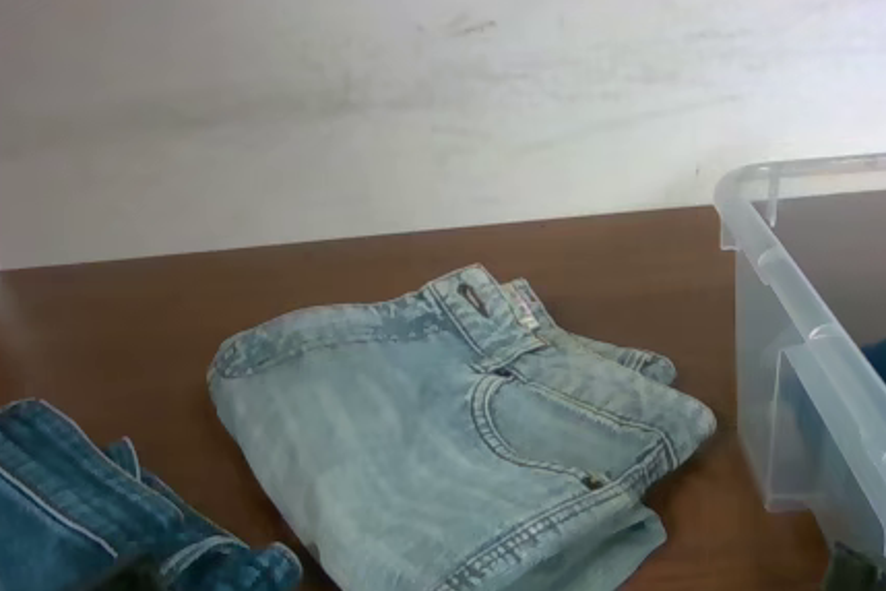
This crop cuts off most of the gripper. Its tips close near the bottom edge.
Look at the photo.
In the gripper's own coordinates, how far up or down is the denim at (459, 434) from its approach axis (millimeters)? Down 115 millimeters
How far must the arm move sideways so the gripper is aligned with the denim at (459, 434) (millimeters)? Left 20 millimeters
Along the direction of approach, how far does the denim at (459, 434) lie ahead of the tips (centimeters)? About 21.0 centimeters
